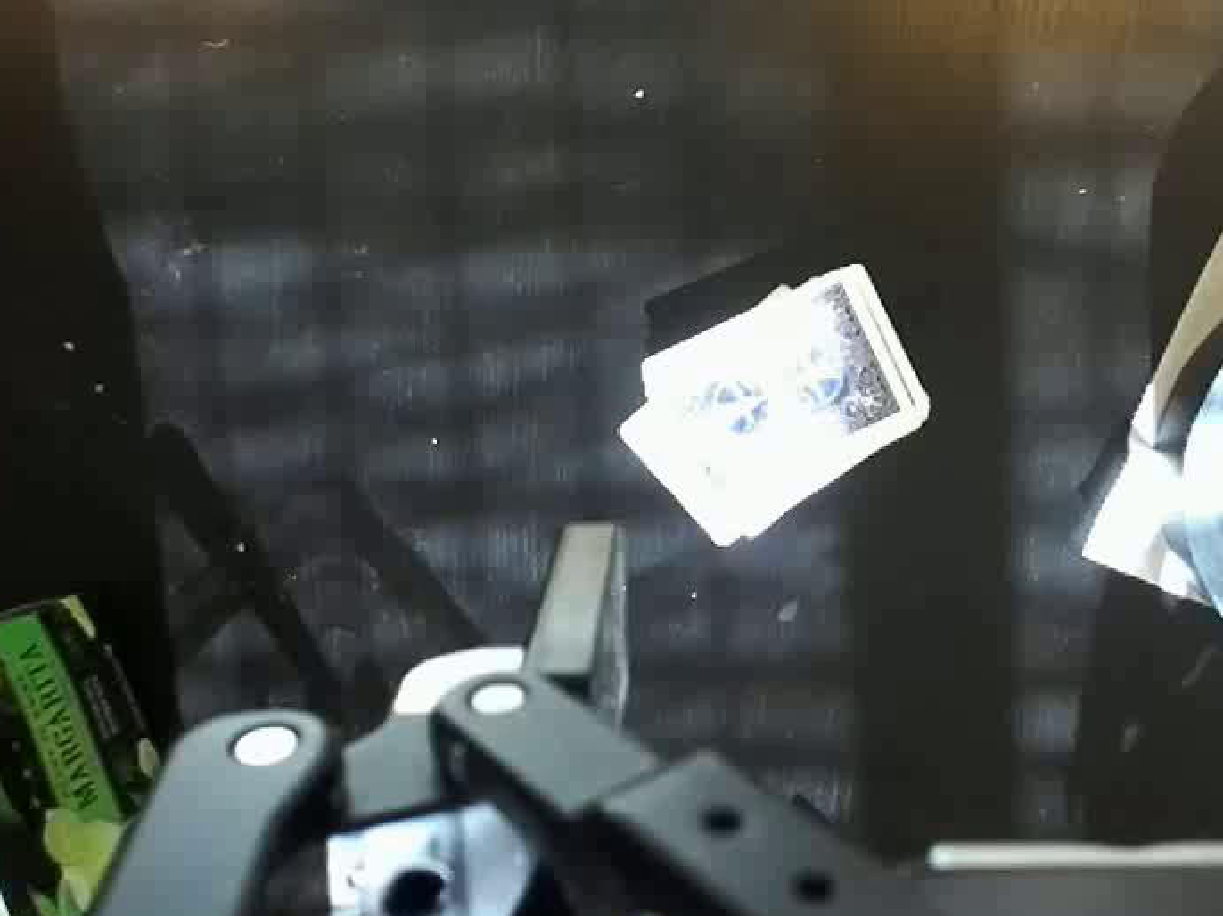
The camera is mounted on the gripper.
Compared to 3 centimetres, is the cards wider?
yes
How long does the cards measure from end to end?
around 11.1 centimetres
